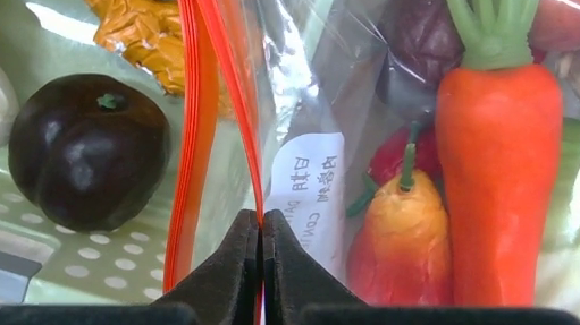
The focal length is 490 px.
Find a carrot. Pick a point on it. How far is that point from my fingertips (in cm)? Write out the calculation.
Where the fingertips would meet: pixel (260, 220), depth: about 15.0 cm
Carrot: pixel (498, 94), depth: about 16.7 cm
Forward = object depth - fingertip depth = 16.7 - 15.0 = 1.7 cm
Right of the fingertips: about 8.1 cm
Down from the fingertips: about -4.1 cm
Straight-line distance = sqrt(forward^2 + right^2 + down^2) = sqrt(1.7^2 + 8.1^2 + (-4.1)^2) = 9.2 cm
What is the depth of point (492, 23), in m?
0.172
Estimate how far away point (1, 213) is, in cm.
20.0
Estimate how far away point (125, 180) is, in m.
0.188
